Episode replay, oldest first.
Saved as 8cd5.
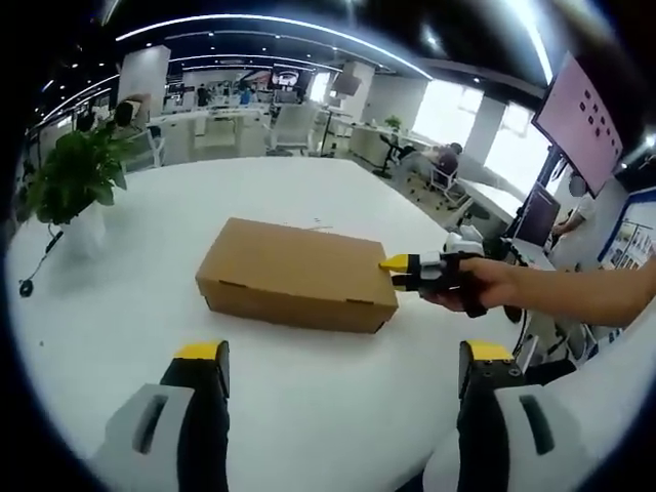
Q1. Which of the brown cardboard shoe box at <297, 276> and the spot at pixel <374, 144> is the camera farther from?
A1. The spot at pixel <374, 144>

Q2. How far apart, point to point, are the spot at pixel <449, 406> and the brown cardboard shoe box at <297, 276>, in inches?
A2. 13.5in

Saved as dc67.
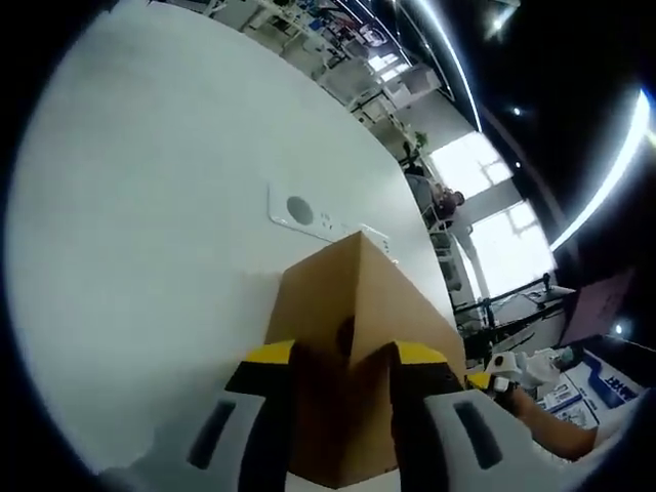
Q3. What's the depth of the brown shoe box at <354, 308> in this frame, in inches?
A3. 4.4in

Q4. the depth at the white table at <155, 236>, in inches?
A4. 4.7in

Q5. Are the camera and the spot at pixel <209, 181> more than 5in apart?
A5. Yep

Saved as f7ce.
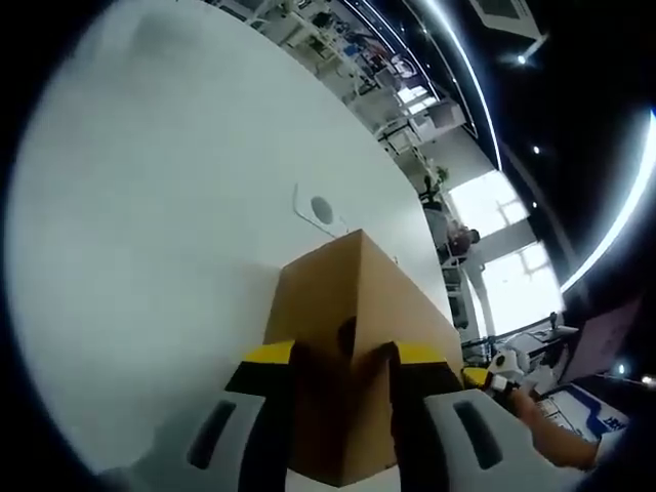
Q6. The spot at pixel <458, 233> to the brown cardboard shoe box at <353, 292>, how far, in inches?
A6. 136.1in

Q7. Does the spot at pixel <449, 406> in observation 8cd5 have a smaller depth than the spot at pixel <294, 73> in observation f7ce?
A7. Yep

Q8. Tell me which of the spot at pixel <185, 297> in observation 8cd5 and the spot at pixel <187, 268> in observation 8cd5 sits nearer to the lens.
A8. The spot at pixel <185, 297> in observation 8cd5

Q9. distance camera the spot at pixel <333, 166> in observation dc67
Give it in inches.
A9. 15.6in

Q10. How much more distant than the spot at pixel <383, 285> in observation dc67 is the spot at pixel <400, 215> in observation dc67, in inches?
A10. 18.4in

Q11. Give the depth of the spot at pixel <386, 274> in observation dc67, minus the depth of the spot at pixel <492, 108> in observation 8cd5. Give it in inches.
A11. -125.0in

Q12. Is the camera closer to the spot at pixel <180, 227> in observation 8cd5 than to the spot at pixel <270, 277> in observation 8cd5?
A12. Nope

